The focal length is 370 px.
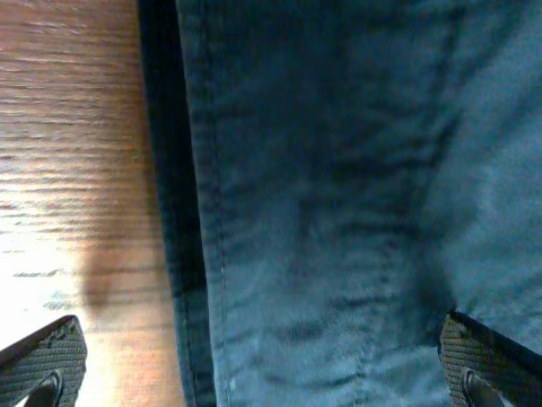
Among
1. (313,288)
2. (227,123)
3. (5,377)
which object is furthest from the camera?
(313,288)

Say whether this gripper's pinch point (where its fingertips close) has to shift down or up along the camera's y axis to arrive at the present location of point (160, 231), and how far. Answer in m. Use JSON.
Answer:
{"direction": "up", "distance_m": 0.027}

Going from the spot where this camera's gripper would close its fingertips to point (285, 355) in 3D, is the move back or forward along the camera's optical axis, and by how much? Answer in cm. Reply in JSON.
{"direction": "forward", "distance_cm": 2.2}

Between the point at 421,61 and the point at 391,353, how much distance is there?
0.093m

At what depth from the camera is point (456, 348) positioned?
0.089 metres

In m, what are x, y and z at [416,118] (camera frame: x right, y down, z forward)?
(0.037, -0.022, 0.094)

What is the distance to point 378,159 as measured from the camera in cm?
9.7

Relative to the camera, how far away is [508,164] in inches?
4.08

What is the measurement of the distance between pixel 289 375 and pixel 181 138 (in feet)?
0.279

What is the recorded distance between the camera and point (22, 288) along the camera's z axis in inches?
3.86

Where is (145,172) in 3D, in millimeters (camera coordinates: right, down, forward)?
(-31, -8, 90)

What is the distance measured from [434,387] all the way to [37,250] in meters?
0.140

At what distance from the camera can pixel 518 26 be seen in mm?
87

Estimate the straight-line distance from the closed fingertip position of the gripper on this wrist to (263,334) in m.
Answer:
0.019

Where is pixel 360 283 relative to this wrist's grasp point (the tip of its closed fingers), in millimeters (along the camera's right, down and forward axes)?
(30, -10, 17)

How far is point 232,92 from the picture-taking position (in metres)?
0.084

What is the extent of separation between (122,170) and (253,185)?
33 mm

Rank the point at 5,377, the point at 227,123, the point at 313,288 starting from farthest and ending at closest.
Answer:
the point at 313,288, the point at 227,123, the point at 5,377

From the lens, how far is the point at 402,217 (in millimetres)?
106

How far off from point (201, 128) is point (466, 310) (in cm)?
10.6

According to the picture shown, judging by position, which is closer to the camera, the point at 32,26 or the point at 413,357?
the point at 32,26

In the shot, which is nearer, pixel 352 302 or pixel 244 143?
pixel 244 143

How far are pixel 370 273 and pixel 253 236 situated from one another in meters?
0.039

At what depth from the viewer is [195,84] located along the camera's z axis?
0.082 m

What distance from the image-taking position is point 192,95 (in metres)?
0.083

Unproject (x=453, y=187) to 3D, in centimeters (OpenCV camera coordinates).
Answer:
(5.1, -0.5, 10.4)

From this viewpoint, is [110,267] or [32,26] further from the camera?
[110,267]
